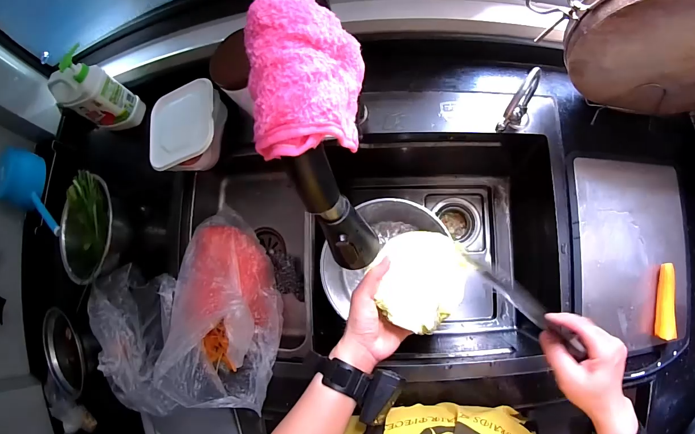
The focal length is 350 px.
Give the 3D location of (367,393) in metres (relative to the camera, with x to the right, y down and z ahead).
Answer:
(0.013, 0.201, 0.366)

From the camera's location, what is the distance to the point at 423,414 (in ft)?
1.285

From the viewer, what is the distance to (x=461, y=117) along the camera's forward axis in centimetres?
51.7

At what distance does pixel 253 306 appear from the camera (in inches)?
19.97

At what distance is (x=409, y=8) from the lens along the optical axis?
0.470 m

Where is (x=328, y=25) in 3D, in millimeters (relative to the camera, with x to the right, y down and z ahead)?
(-17, -111, 185)

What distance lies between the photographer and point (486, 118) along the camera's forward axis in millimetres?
504

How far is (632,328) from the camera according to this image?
39.6 centimetres

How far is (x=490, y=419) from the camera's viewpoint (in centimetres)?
36.3

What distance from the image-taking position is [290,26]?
6.57 inches

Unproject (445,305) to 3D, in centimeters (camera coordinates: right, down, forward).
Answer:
(12.0, 11.0, 41.4)

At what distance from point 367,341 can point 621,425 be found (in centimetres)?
30.4

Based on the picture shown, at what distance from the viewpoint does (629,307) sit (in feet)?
1.327

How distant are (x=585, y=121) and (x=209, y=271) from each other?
64.3 cm

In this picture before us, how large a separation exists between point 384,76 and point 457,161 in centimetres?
33.4
